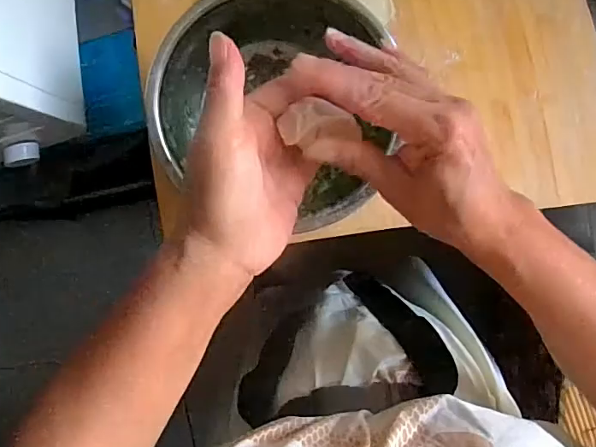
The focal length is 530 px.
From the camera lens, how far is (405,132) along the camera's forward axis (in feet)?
0.863

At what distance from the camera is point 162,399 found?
276 millimetres

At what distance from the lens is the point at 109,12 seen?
1.776 feet

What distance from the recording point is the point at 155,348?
0.256 metres

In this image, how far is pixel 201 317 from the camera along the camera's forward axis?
0.266 metres

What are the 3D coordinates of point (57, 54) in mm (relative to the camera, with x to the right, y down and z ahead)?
(-222, -167, 443)

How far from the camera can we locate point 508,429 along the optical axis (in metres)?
0.259

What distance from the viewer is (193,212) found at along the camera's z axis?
24.6cm

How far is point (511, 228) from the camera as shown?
28.0 cm

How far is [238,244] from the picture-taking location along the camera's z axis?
0.856ft
